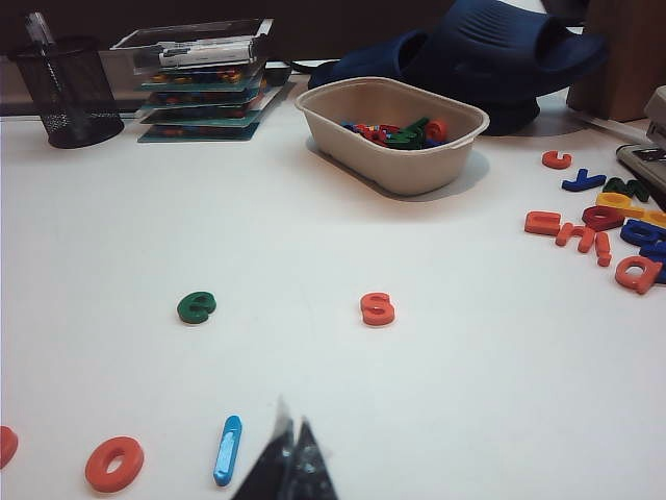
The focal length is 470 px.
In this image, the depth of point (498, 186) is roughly 39.6 cm.
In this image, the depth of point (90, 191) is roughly 44.2 cm.
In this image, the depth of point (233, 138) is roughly 52.0 cm.
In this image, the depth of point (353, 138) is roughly 38.7 cm.
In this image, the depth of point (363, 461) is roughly 21.2 cm.
